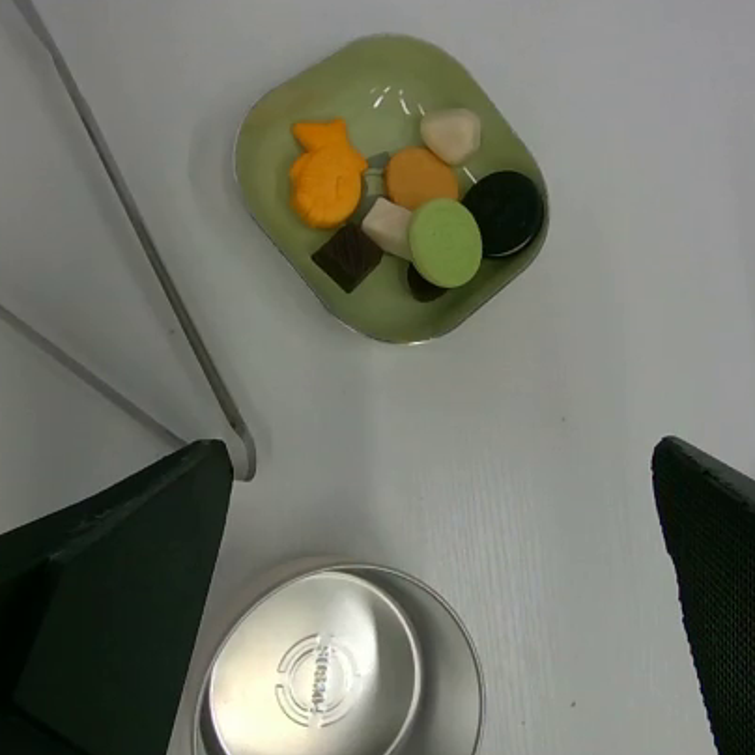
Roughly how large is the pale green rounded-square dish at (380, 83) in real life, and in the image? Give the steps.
True size ≈ 14.3 cm
Edge pixels: (303, 73), (486, 300)
Size in pixels = √((486 - 303)² + (300 - 73)²) = 292 px
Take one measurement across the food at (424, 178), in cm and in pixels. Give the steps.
True size ≈ 3.7 cm
Edge pixels: (385, 178), (455, 178)
Size in pixels = 455 - 385 = 70 px
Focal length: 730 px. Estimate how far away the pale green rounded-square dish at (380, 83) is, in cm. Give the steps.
Depth = focal length · true size / size in pixels = 730 · 14.3 / 292 = 35.8 cm
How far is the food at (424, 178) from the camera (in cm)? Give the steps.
Depth = focal length · true size / size in pixels = 730 · 3.7 / 70 = 38.6 cm
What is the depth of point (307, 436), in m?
0.357
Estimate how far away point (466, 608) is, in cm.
36.8
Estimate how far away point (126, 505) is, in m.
0.107
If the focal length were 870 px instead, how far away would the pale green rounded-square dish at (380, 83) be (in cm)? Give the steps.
Depth = focal length · true size / size in pixels = 870 · 14.3 / 292 = 42.6 cm
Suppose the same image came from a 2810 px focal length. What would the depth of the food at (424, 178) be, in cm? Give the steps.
Depth = focal length · true size / size in pixels = 2810 · 3.7 / 70 = 148.5 cm
